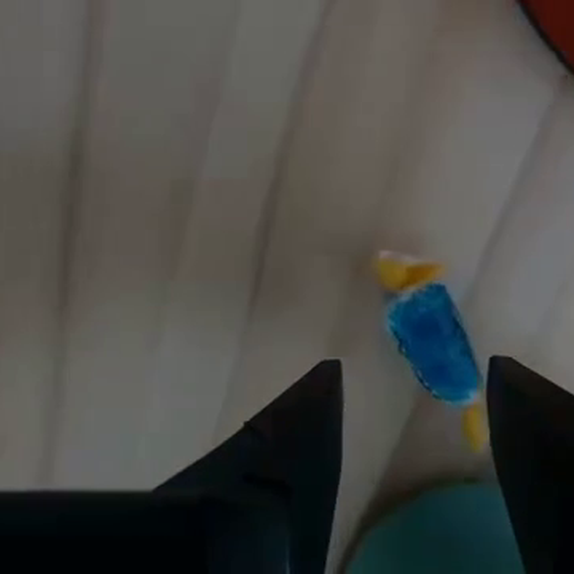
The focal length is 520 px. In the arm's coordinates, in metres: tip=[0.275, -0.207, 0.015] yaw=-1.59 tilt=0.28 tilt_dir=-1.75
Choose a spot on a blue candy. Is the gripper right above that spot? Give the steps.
Blue candy: at (429, 338)
Spot straight below the gripper: (369, 326)
Error right in the image ≈ 0.012 m
Error up in the image ≈ 0.000 m
Image right, in the arm's axes = (cos(yaw), sin(yaw)) = (cos(-1.59), sin(-1.59)) = (-0.019, -1.000)
Image up, in the arm's axes = (-sin(yaw), cos(yaw)) = (1.000, -0.019)
Move = error right * image right + error up * image up = 0.012 * (-0.019, -1.000) + 0.000 * (1.000, -0.019) = (0.000, -0.012) m
Target = tip + move = (0.275, -0.207) + (0.000, -0.012) = (0.275, -0.219) m
Distance to move = sqrt(0.000^2 + (-0.012)^2) = 0.012 m
Lined up (within 0.02 m)? 0.012 < 0.02, so yes
